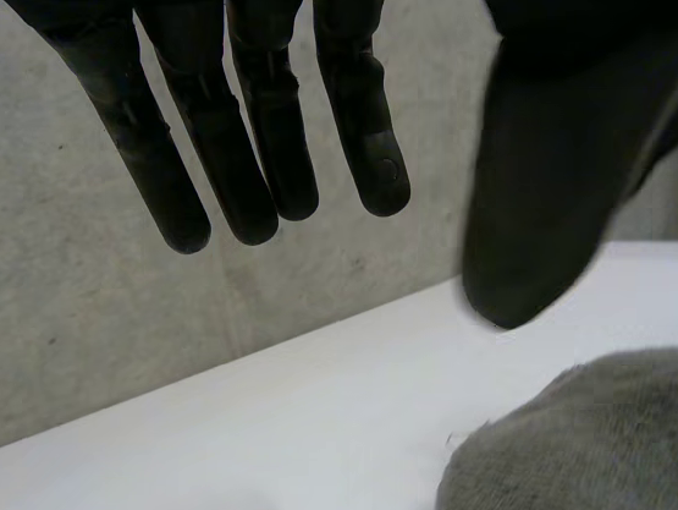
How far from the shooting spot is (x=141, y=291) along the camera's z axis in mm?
606

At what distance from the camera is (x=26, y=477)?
1.444 ft

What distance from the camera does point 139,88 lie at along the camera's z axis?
12.0 cm

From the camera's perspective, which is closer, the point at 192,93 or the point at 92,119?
the point at 192,93

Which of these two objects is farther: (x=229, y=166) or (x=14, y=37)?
(x=14, y=37)

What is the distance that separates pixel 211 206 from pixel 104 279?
0.162 m

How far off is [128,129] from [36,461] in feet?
1.620

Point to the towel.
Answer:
(596,464)

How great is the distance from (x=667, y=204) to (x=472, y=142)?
58.8 centimetres

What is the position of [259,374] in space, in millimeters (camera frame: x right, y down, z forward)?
(-95, 144, 572)

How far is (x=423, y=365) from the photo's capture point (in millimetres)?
483

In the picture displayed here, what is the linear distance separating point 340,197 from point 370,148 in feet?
1.946

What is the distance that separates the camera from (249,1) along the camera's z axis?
0.121 metres

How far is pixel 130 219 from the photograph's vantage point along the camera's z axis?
1.963ft

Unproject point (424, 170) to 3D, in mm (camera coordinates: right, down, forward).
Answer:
(143, -140, 805)

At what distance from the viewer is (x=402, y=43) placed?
770mm

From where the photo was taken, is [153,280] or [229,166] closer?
[229,166]

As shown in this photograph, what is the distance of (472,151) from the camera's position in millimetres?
850
